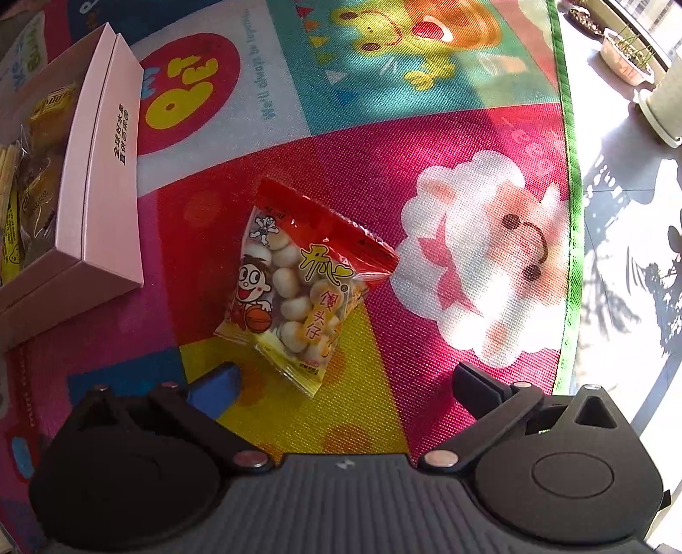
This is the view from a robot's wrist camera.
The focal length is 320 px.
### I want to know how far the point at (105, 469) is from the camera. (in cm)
About 4.3 cm.

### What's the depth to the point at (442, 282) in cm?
About 15.7 cm.

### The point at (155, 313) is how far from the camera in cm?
About 15.9 cm.

